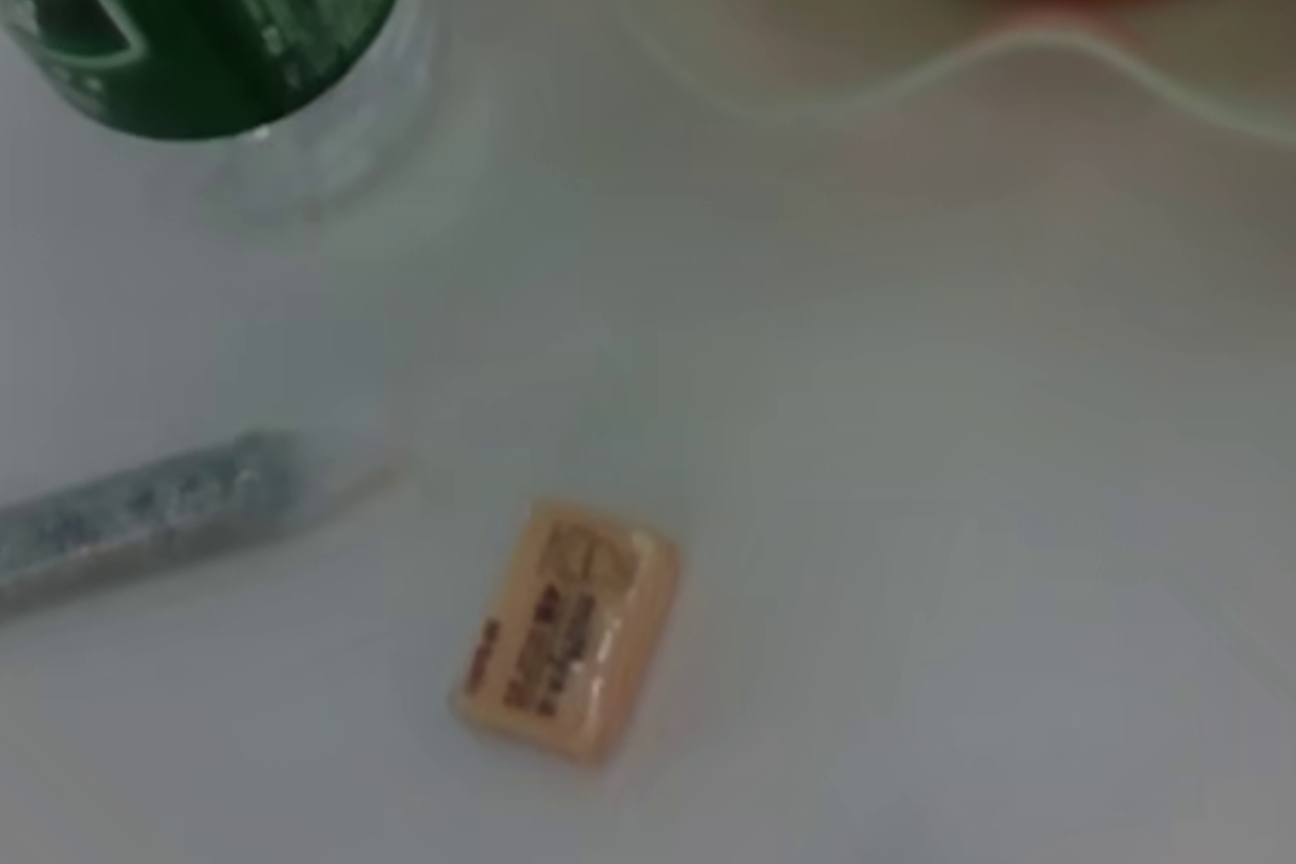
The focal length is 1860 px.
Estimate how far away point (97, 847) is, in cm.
26.4
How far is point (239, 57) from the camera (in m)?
0.252
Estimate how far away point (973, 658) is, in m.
0.254
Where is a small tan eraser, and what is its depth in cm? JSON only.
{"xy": [575, 621], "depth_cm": 25.2}
